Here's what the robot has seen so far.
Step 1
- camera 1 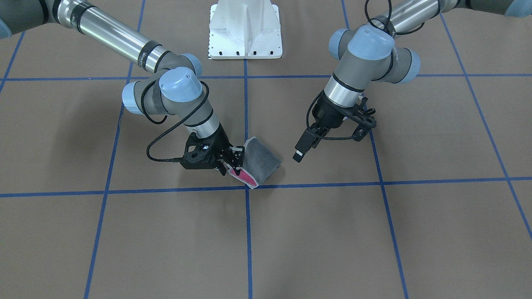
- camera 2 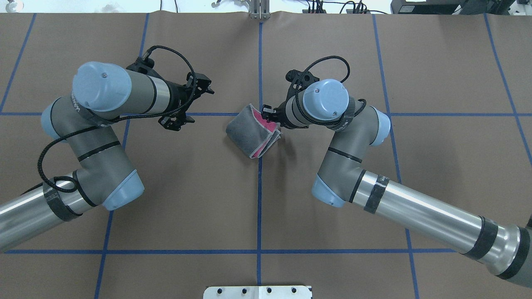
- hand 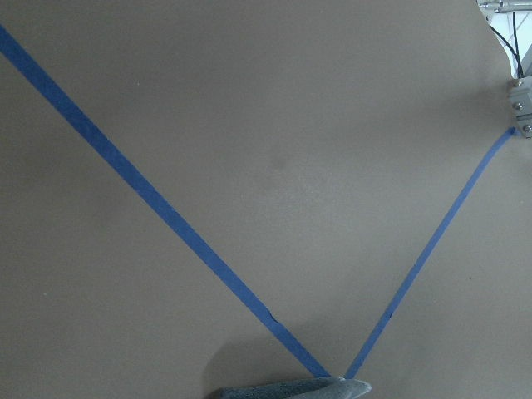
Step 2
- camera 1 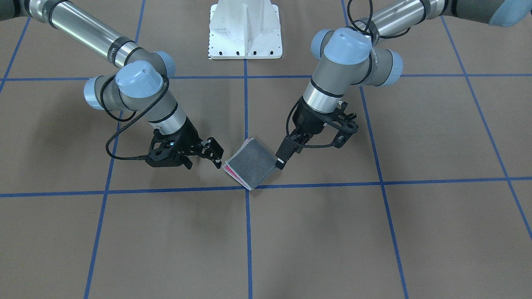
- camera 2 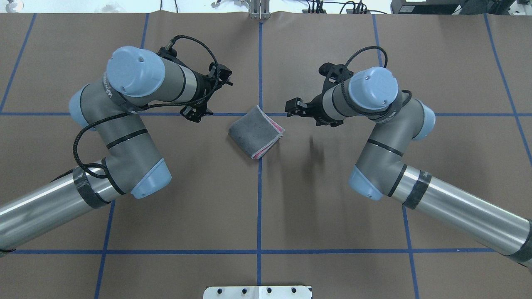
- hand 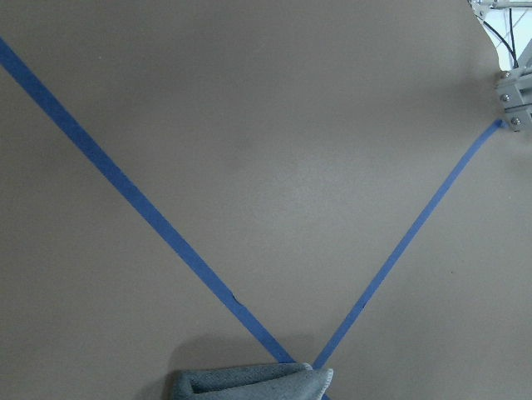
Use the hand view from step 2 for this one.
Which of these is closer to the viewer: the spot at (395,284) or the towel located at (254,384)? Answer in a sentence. It looks like the towel located at (254,384) is nearer.
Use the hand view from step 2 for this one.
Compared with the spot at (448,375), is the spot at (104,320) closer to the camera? Yes
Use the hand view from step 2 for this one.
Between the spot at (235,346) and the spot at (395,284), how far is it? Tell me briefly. 6.6 inches or so.
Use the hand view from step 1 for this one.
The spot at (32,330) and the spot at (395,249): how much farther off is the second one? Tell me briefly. Roughly 5.5 inches.
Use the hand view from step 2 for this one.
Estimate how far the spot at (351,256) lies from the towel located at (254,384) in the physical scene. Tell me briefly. Approximately 5.2 inches.
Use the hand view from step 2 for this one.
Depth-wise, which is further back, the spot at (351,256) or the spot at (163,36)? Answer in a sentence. The spot at (351,256) is the more distant one.
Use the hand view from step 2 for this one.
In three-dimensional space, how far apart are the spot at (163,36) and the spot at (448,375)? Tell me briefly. 16.4 inches
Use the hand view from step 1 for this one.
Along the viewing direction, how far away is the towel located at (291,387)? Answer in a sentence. It's about 11.5 inches away.
